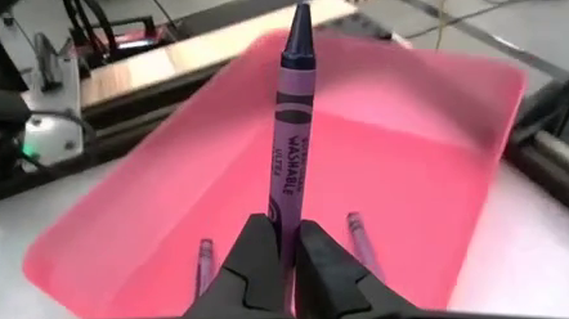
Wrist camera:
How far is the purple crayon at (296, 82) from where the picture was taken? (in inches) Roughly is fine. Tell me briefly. 3 inches or so.
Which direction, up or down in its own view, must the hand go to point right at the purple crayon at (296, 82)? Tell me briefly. Head up to aim at the purple crayon at (296, 82).
